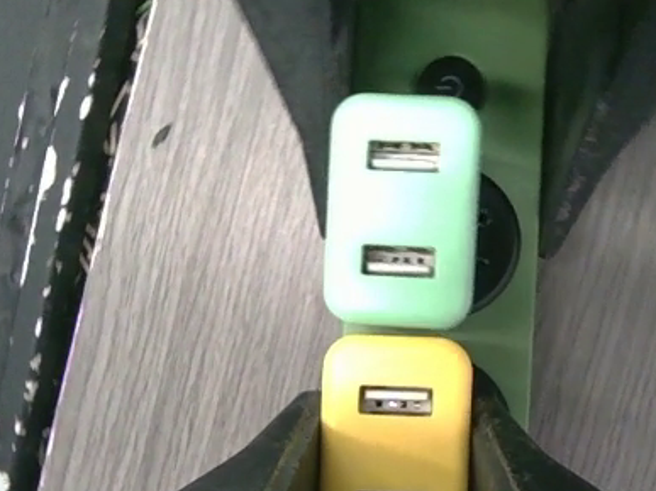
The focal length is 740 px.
(1) Discarding the one that sits lower in the picture, which of the black power button at column 450, row 77 or the yellow USB plug at column 394, row 376 is kept?
a) the yellow USB plug
b) the black power button
Solution: b
(2) Of two statements, 'the black power button at column 450, row 77 is left of the centre' and 'the black power button at column 450, row 77 is right of the centre', which is false, the second or the first?
a) the second
b) the first
Solution: b
(3) If you rotated this photo by 180 degrees, would the black power button at column 450, row 77 be the lower of the two, compared with the yellow USB plug at column 394, row 376?
a) yes
b) no
Solution: a
